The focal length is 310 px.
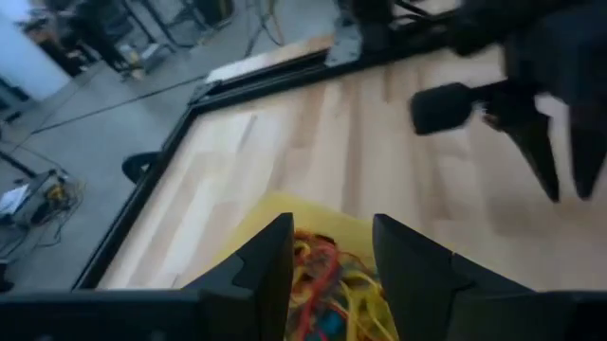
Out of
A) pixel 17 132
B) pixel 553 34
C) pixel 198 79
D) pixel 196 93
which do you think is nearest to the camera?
pixel 553 34

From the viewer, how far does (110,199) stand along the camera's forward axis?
2184 mm

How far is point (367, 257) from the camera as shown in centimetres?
23.1

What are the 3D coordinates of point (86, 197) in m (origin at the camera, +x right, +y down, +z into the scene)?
(-1.695, 0.188, 2.350)

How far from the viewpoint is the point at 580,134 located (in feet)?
0.646

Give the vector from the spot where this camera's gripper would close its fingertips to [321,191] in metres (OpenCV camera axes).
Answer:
(0.006, 0.002, 0.232)

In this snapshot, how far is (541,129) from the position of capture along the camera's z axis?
19.8 centimetres

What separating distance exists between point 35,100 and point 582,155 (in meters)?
6.019

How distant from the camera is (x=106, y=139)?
293.2cm

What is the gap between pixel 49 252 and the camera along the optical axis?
205.3 centimetres

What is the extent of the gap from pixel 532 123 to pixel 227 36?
3.811m

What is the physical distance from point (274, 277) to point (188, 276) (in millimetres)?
305

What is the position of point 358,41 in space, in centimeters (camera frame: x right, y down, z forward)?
(8.1, -20.4, 47.1)

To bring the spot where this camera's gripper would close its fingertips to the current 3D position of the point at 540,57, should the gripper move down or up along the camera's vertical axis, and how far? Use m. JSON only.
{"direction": "up", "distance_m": 0.084}

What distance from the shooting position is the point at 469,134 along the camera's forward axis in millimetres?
313

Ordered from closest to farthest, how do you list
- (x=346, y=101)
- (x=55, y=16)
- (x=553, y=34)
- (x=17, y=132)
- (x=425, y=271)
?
(x=425, y=271), (x=553, y=34), (x=346, y=101), (x=55, y=16), (x=17, y=132)

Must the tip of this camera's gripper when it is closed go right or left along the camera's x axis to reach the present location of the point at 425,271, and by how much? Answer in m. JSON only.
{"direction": "right", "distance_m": 0.017}

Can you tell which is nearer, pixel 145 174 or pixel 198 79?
pixel 145 174

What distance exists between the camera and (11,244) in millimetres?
2312

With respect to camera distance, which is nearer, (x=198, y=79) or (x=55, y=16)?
(x=198, y=79)

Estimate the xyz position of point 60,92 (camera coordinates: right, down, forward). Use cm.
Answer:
(-385.9, -127.0, 476.4)

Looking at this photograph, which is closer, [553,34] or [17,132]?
[553,34]

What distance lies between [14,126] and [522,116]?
20.273ft

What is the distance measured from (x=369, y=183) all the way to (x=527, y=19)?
0.618 feet

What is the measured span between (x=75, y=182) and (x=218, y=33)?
2279mm

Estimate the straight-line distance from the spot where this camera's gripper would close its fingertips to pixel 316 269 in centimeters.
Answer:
13.2

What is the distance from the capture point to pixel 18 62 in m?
4.015
